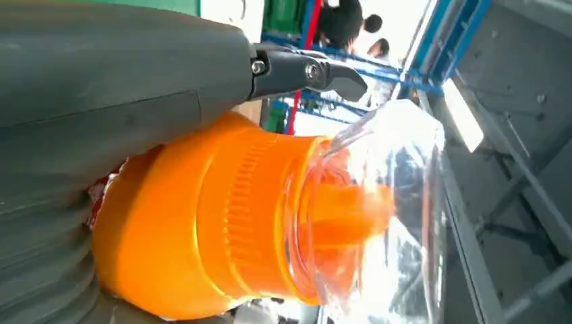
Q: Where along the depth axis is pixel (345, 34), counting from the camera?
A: About 261.0 cm from the camera.
